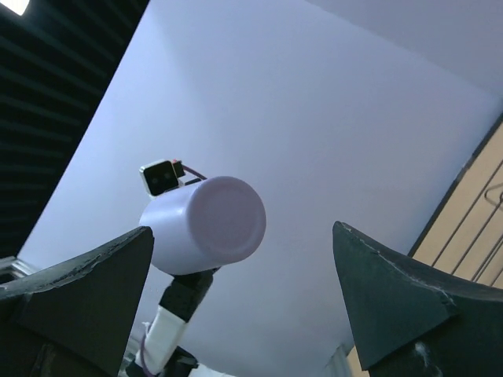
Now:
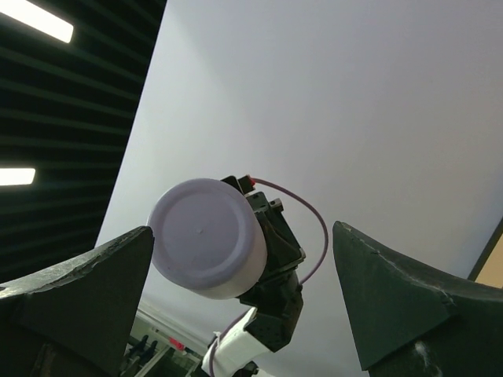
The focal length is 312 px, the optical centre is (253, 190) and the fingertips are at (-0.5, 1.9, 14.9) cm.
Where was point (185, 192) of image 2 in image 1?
[221, 185]
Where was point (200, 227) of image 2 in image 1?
[229, 217]
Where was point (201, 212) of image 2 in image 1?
[231, 202]
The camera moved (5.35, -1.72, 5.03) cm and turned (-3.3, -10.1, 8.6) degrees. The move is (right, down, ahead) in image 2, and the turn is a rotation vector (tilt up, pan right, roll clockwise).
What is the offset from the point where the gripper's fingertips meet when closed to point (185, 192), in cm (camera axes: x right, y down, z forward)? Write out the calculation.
Same point in image 1: (221, 185)
Lens distortion: small
Without the rotation = (221, 185) rotated by (3.3, 10.1, -8.6) degrees = (274, 168)
Disparity in x = 274 − 185 = 89 px
Pixels from centre = 274 − 253 = 21 px
Depth = (focal length × move right − pixels from centre × move ahead) / disparity = (312 × 5.35 − 21 × 5.03) / 89 = (1669.2 − 105.63) / 89 = 1563.57 / 89 = 17.6 cm
Right of the camera = (x − centre x) × depth / focal length = (185 − 253) × 17.6 / 312 = -3.8 cm
Down from the camera = (y − centre y) × depth / focal length = (192 − 190) × 17.6 / 312 = 0.1 cm
Offset = (right, down, depth) − fingertips = (-3.8, 0.1, 17.6) − (-0.5, 1.9, 14.9) = (-3.3, -1.8, 2.7) cm
Between the fingers? no
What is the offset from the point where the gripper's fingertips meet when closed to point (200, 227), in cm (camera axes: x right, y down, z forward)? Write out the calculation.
Same point in image 1: (229, 217)
Lens distortion: small
Without the rotation = (229, 217) rotated by (3.3, 10.1, -8.6) degrees = (287, 198)
Disparity in x = 287 − 200 = 87 px
Pixels from centre = 287 − 253 = 34 px
Depth = (focal length × move right − pixels from centre × move ahead) / disparity = (312 × 5.35 − 34 × 5.03) / 87 = (1669.2 − 171.02) / 87 = 1498.18 / 87 = 17.2 cm
Right of the camera = (x − centre x) × depth / focal length = (200 − 253) × 17.2 / 312 = -2.9 cm
Down from the camera = (y − centre y) × depth / focal length = (227 − 190) × 17.2 / 312 = 2.0 cm
Offset = (right, down, depth) − fingertips = (-2.9, 2.0, 17.2) − (-0.5, 1.9, 14.9) = (-2.4, 0.1, 2.3) cm
Between the fingers? maybe
